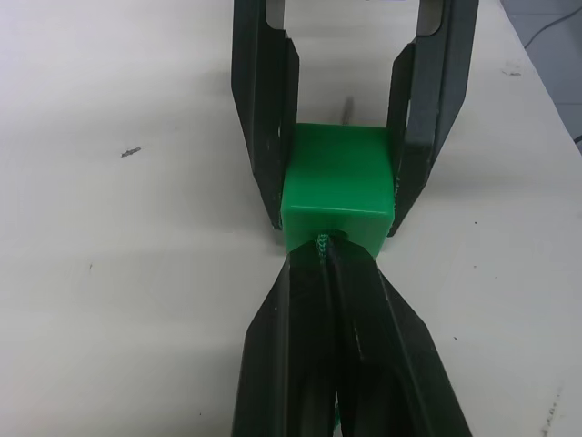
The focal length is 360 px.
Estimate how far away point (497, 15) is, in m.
0.166
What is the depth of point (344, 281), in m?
0.074
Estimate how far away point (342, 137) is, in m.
0.097
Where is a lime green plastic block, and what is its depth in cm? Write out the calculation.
Pixel: (338, 190)
Edge pixels: (284, 185), (393, 193)
Size in pixels = sqrt((393 - 284)^2 + (193 - 185)^2) = 109 px
True size ≈ 2.7 cm
Distance from the camera = focal length * true size / size in pixels = 360 * 2.7 / 109 = 8.9 cm
